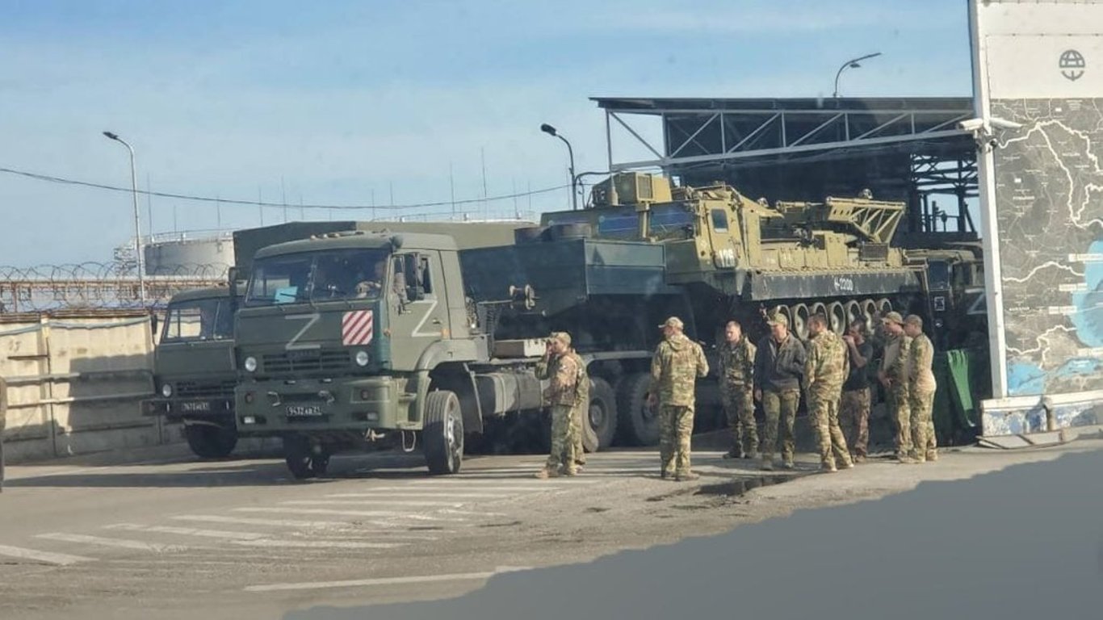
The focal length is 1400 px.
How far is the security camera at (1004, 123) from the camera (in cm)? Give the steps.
Opposite edges: (989, 119), (1021, 127)
Physical size ≈ 38.3 cm
Size in the image = √((1021 − 989)² + (127 − 119)²) = 33 px
Depth = focal length × physical size ÷ size in the image = 1400 × 38.3 ÷ 33 = 1624.8 cm
